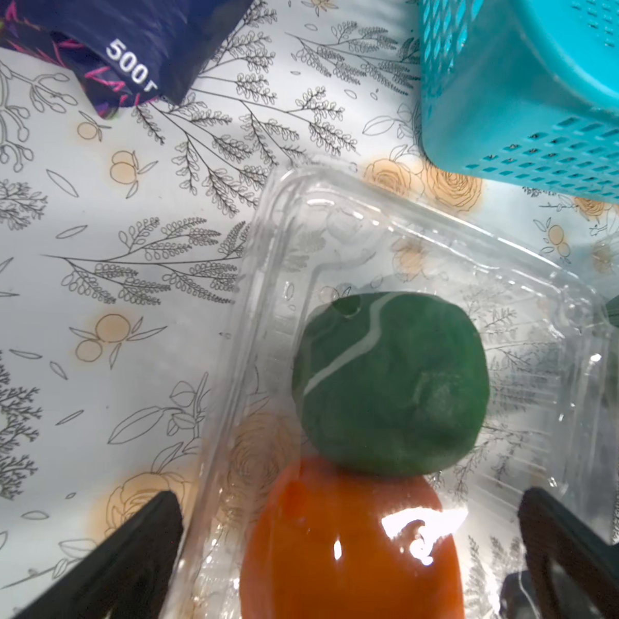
By how much should the gripper move forward to bring its tips level with the green fruit @ column 390, row 384 in cm? Roughly is fine.
Answer:
2
What's the left-right and up-down distance between where the gripper is pointing and the green fruit @ column 390, row 384 in cm? Roughly is fine. Positive means right and down.
Answer:
(+1, -2)
